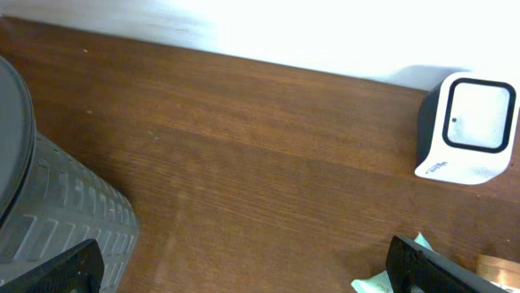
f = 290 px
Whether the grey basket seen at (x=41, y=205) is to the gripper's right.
no
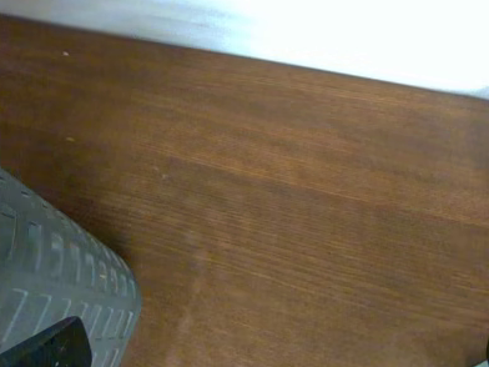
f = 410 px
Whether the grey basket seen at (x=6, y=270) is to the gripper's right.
no
